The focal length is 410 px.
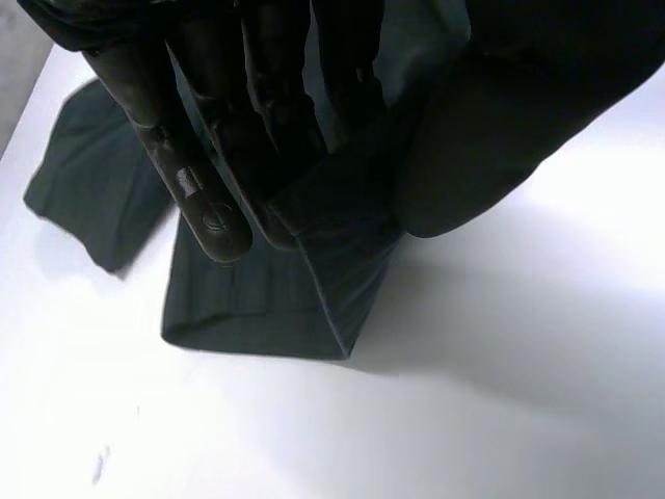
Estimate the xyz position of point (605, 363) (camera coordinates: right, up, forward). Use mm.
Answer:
(116, -47, 172)

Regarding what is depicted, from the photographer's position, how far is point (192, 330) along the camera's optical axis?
11.35 inches

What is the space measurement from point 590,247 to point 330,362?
14.3cm

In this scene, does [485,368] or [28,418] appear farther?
[28,418]

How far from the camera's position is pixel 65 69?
2.084 feet

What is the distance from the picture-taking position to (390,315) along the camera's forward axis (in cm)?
22.0

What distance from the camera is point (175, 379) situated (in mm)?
284

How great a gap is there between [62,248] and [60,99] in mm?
305

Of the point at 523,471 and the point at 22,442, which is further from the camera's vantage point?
the point at 22,442

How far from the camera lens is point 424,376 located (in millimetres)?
203

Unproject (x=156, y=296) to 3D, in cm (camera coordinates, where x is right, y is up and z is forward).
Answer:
(-14.1, -3.5, 32.3)

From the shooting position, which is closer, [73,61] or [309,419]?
[309,419]

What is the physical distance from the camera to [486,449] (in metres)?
0.182

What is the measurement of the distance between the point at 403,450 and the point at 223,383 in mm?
123

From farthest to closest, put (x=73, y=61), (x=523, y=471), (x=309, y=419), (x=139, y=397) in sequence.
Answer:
(x=73, y=61) > (x=139, y=397) > (x=309, y=419) > (x=523, y=471)

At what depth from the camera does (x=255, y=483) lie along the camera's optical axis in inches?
8.98

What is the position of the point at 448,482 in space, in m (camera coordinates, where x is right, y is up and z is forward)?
(0.052, -0.105, 0.184)

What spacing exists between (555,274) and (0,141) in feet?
2.789

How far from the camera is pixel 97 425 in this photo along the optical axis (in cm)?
31.2

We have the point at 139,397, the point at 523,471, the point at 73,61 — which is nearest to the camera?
the point at 523,471

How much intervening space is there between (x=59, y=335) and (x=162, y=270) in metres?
0.150

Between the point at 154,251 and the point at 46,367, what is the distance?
166mm

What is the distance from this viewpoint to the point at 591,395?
17.1 centimetres
